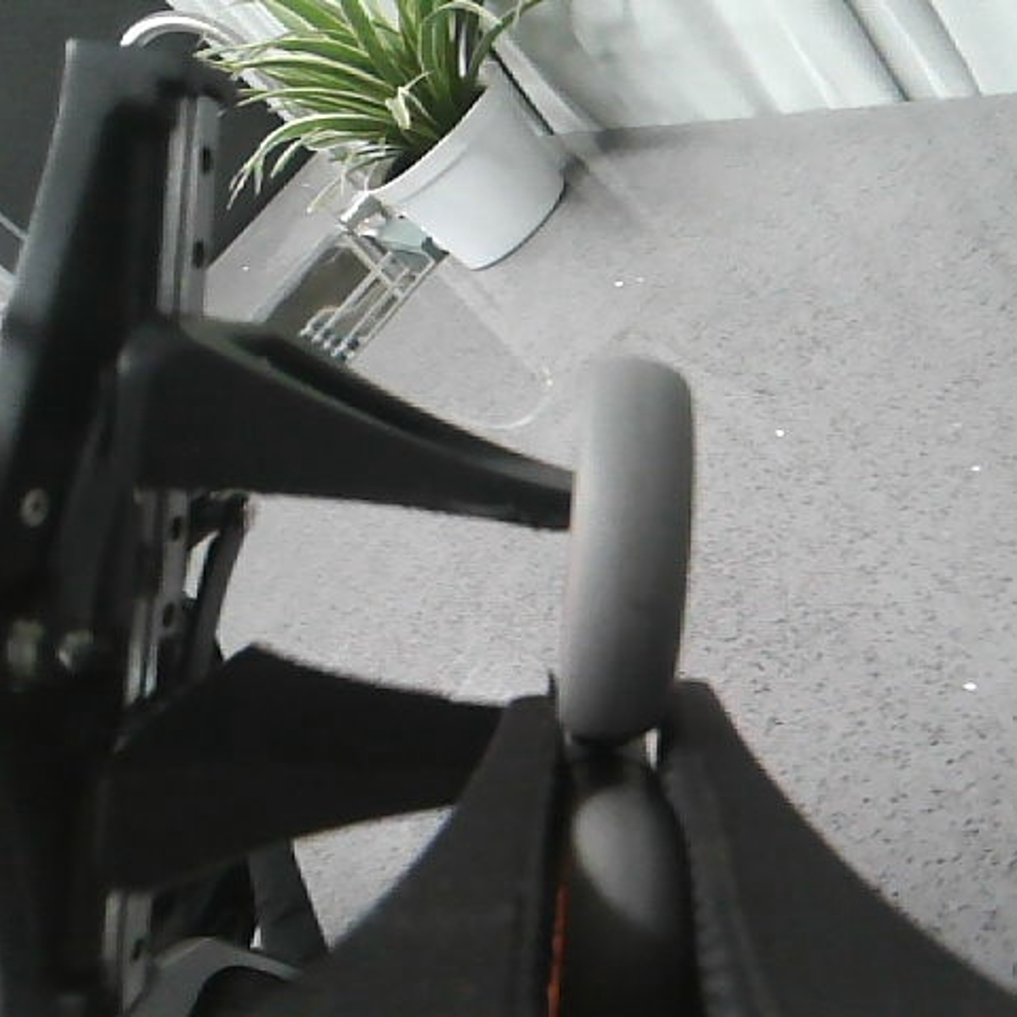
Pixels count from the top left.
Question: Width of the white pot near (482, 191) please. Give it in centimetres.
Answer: 14.3 centimetres or so.

